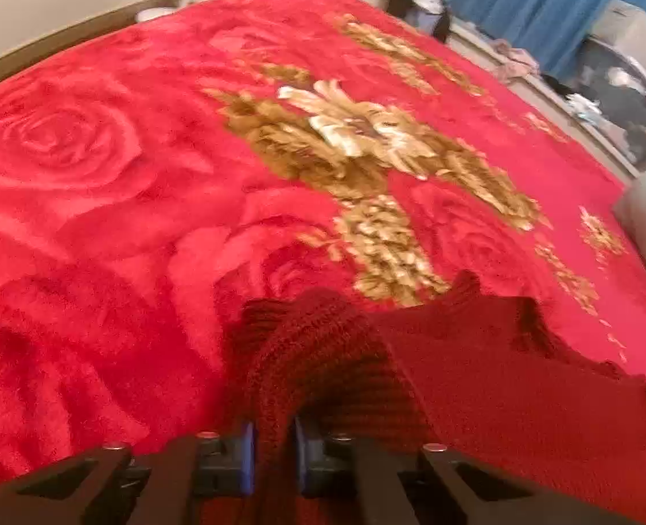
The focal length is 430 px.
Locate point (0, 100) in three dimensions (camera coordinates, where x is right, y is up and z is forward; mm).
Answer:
(-286, 161, 291)

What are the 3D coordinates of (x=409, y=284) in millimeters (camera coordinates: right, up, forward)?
(69, -17, 340)

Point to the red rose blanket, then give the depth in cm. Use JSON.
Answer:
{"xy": [57, 214], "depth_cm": 23.2}

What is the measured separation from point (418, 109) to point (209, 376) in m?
0.588

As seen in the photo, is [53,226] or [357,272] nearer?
[53,226]

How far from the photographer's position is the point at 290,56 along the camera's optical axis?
1.918 feet

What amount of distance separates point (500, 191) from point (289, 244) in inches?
16.21

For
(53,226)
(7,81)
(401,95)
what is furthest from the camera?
(401,95)

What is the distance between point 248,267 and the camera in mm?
276

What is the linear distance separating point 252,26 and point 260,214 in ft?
1.571

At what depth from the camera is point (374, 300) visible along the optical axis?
1.010 ft

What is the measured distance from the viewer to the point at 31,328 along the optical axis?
18.0cm

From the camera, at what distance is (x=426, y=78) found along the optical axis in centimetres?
84.3

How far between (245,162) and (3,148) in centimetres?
20.1

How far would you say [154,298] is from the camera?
0.750 ft

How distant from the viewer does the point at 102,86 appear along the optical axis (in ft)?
1.136

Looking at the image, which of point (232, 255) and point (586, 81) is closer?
point (232, 255)

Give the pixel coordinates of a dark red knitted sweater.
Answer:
(516, 387)

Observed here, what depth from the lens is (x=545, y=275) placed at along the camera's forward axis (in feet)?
1.585
